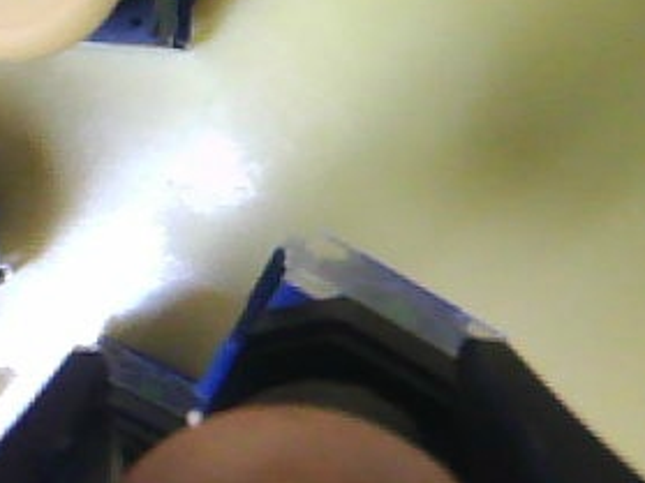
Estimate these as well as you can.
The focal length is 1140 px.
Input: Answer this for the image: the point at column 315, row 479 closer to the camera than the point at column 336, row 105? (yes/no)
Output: Yes
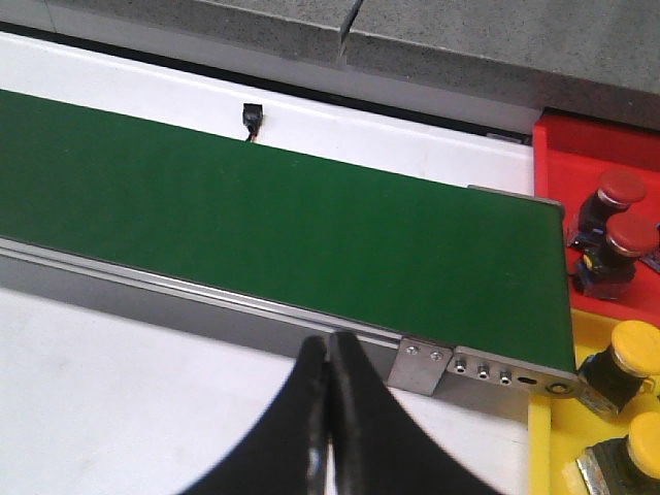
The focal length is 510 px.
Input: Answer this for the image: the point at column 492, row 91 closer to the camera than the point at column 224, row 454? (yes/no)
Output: No
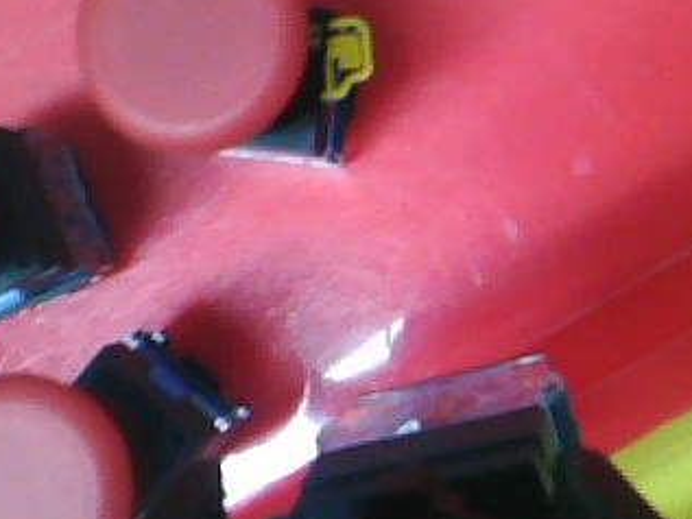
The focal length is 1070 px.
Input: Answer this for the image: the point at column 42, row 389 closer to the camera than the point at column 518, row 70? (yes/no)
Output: Yes
